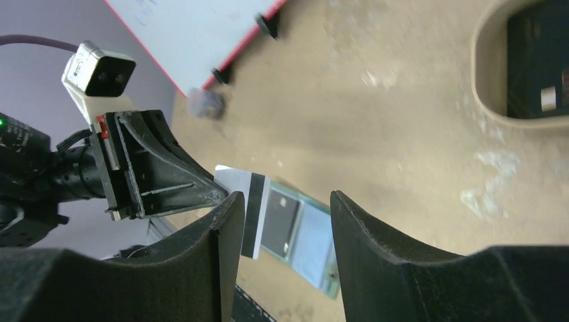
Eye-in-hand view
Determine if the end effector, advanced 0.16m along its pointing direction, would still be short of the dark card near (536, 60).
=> nope
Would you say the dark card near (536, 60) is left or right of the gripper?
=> right
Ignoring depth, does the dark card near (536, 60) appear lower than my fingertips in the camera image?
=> nope
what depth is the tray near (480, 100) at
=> approximately 0.214m
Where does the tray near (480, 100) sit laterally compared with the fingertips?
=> 0.142m to the right
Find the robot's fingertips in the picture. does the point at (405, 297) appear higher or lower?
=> lower
